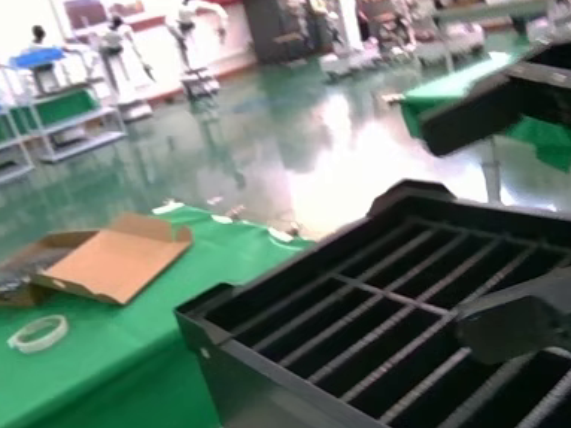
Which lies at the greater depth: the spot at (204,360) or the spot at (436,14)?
the spot at (436,14)
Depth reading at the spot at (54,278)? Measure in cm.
103.6cm
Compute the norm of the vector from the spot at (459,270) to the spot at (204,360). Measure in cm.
24.8cm
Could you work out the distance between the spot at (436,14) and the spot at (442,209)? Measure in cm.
416.4cm
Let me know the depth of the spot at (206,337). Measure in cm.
49.1cm
